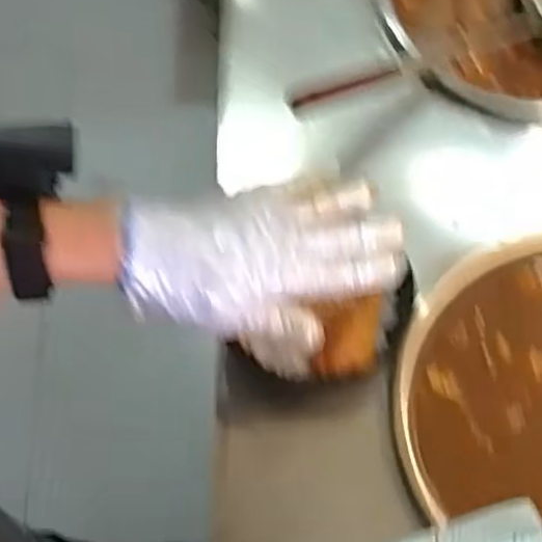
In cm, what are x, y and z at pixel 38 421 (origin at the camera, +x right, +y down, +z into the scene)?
(-38.2, 25.0, 117.1)

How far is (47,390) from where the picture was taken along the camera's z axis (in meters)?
1.183

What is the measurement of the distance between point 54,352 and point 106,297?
125 millimetres

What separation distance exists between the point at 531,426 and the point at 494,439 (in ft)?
0.112

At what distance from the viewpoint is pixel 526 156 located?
0.762m

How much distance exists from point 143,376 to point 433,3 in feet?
2.350

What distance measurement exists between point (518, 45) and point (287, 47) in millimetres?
267

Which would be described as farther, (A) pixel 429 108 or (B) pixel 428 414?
(A) pixel 429 108

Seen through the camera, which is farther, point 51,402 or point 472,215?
point 51,402

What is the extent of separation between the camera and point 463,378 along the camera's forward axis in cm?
62.7

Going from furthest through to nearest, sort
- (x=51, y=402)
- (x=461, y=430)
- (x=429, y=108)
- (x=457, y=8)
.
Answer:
1. (x=51, y=402)
2. (x=457, y=8)
3. (x=429, y=108)
4. (x=461, y=430)

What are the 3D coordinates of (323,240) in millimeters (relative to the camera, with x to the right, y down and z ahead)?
(37, -19, 512)

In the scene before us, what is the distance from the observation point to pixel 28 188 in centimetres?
44.3

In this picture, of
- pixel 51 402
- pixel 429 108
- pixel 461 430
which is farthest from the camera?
pixel 51 402

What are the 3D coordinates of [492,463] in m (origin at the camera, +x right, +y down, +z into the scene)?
(0.192, 0.166, 0.591)

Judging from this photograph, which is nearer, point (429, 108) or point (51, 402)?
point (429, 108)

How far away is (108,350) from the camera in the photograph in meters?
1.215

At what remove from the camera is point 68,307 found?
1.205 m

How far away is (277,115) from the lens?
783mm

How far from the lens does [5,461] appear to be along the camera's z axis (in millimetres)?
1131

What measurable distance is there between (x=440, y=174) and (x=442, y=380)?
0.881 ft

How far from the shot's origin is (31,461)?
115.0 cm

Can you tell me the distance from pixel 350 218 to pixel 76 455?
826mm
